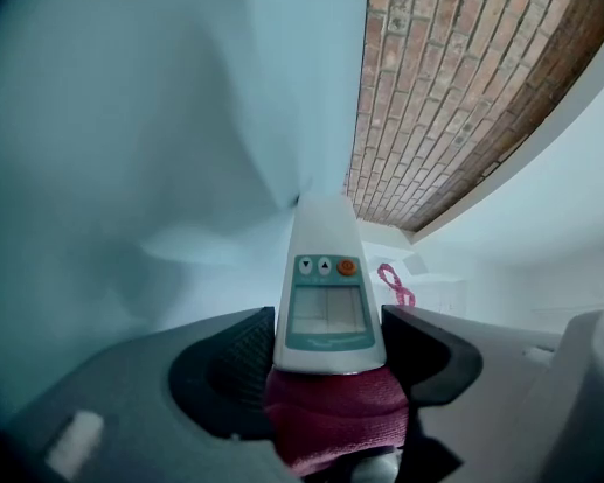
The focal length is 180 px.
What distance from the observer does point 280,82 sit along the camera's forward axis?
0.335 feet

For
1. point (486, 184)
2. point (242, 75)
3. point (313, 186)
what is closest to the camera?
point (242, 75)

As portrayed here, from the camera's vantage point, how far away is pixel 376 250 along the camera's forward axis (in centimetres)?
161.4

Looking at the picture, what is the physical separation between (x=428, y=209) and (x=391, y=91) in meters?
0.869

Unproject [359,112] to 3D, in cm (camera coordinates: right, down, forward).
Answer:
(20.5, -49.0, 54.3)

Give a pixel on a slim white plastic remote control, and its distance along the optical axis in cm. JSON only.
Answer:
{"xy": [325, 279], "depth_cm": 10.2}

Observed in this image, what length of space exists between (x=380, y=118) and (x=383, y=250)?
125.7cm

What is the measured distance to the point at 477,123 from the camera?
0.359 m

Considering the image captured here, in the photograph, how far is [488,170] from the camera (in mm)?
504

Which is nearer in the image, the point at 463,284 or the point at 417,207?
the point at 417,207

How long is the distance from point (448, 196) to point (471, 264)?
3.217 feet

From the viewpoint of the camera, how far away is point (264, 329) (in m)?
0.084

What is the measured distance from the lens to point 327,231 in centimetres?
12.0

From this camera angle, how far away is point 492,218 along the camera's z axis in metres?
0.632

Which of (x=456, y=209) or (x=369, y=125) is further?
(x=456, y=209)

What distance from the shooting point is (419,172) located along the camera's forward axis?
2.368ft

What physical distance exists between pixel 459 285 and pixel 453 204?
1.152m

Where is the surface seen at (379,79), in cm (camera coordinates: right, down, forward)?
(23.1, -51.7, 39.4)
